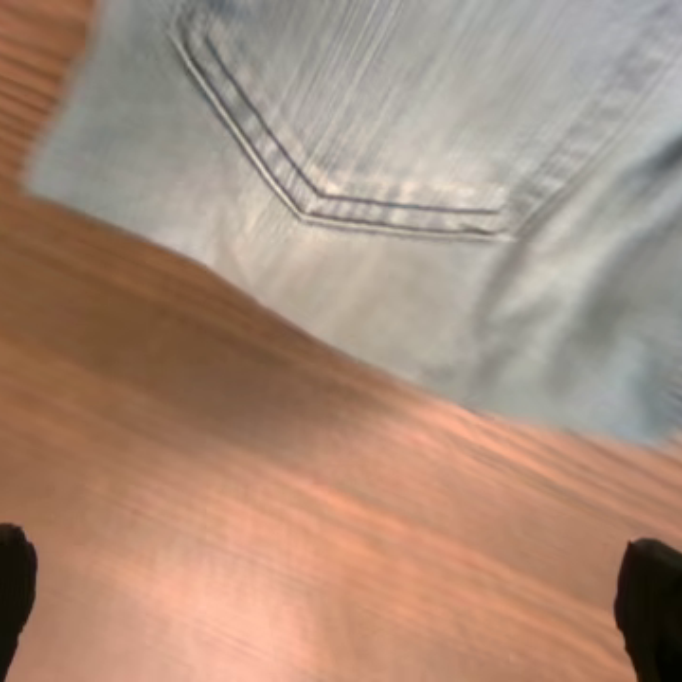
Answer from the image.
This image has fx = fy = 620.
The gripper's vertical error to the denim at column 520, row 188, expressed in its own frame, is 0.034 m up.
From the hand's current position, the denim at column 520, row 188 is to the right.
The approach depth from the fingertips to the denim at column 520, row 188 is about 0.109 m.
